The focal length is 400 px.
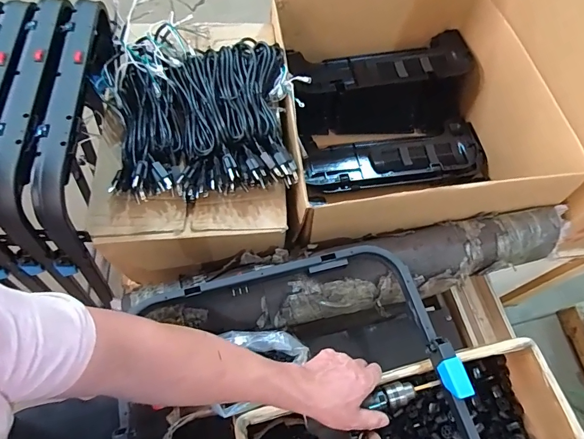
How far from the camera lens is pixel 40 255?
698 millimetres

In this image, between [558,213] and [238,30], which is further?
[238,30]

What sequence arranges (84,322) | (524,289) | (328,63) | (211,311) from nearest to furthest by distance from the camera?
(84,322) → (211,311) → (328,63) → (524,289)

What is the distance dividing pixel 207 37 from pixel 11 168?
0.507 meters

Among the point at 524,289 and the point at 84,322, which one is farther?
the point at 524,289

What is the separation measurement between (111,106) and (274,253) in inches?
17.35

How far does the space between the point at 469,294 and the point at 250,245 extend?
561 mm

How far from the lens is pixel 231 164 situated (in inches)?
27.19

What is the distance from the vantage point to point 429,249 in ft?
2.432

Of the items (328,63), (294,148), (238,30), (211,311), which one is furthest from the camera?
(328,63)

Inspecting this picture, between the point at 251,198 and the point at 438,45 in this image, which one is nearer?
the point at 251,198

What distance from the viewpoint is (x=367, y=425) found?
1.822 feet

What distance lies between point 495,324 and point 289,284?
21.22 inches

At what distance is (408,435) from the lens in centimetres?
71.3

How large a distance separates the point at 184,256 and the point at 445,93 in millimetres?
765

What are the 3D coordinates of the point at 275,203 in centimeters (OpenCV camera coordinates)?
(-2.9, -2.8, 71.6)

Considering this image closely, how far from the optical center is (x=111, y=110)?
0.783 meters

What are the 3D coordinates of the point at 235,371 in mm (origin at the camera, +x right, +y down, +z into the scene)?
(-68, 185, 481)

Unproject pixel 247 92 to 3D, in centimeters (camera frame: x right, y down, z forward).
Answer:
(-8.6, -24.4, 76.2)

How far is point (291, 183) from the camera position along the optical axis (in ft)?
2.364

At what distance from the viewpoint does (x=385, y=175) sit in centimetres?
99.2

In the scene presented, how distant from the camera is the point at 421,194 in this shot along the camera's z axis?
700 mm

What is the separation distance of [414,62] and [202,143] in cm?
63.3
